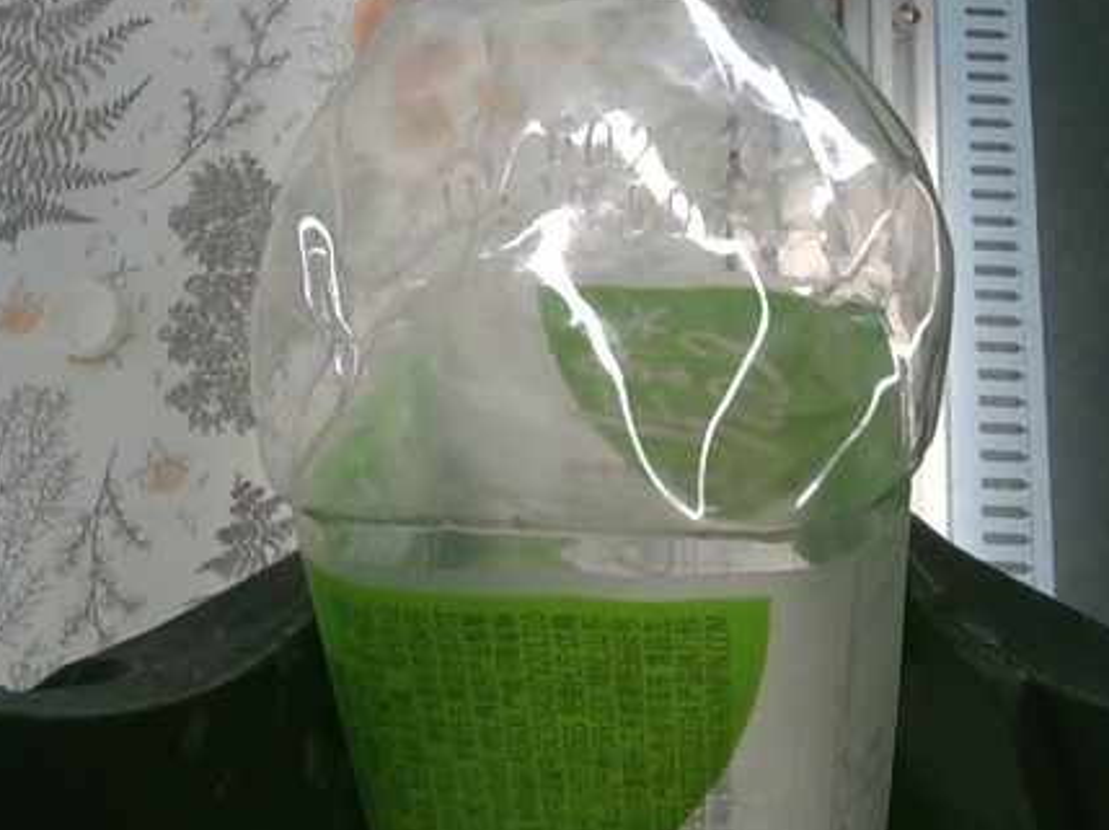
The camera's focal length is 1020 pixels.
1. What would you say the width of the small pale cap is?
I'd say 3 centimeters.
2. What's the depth of the small pale cap in this frame?
The small pale cap sits about 42 centimeters away.
